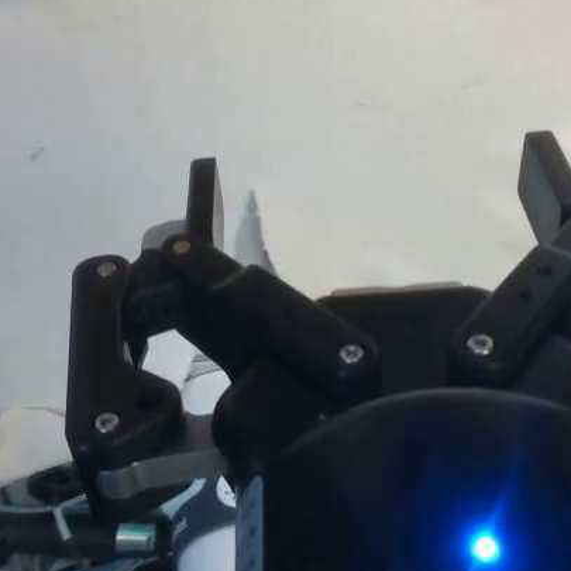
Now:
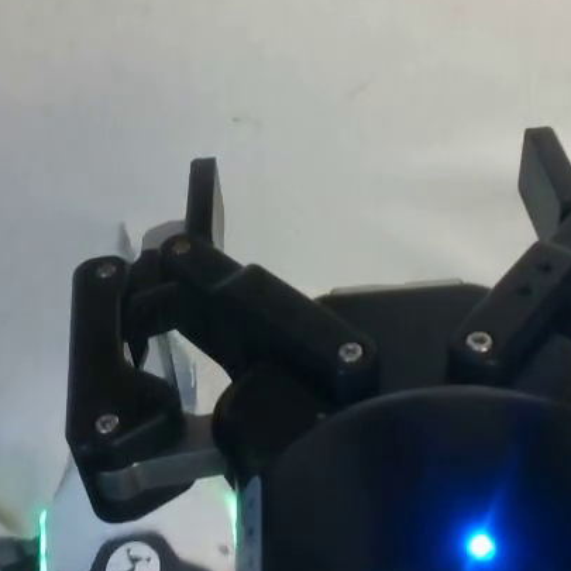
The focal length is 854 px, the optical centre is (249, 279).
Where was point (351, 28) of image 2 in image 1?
[475, 32]
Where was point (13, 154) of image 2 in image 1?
[169, 127]
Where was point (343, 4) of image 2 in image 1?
[470, 11]
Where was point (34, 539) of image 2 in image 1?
hidden
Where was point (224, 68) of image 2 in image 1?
[360, 61]
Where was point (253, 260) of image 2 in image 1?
[360, 227]
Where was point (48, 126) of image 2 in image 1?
[203, 105]
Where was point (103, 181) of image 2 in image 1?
[242, 153]
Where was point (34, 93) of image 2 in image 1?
[195, 77]
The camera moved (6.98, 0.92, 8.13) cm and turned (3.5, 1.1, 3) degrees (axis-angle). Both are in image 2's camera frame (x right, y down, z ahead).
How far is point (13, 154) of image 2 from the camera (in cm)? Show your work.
In image 1: (169, 127)
Lens distortion: small
With the camera's turn undone = (169, 127) rotated by (-3.5, -1.1, -3) degrees = (147, 185)
Disparity in x = 147 - 13 = 134 px
Pixels from centre = 147 - 249 = -102 px
Depth = (focal length * move right - pixels from centre * move ahead) / disparity = (854 * 6.98 - (-102) * 8.13) / 134 = (5960.92 - (-829.26)) / 134 = 6790.18 / 134 = 50.7 cm
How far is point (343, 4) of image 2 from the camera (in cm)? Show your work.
In image 1: (470, 11)
Lens distortion: small
With the camera's turn undone = (470, 11) rotated by (-3.5, -1.1, -3) degrees = (436, 58)
Disparity in x = 436 - 343 = 93 px
Pixels from centre = 436 - 249 = 187 px
Depth = (focal length * move right - pixels from centre * move ahead) / disparity = (854 * 6.98 - 187 * 8.13) / 93 = (5960.92 - 1520.31) / 93 = 4440.61 / 93 = 47.7 cm
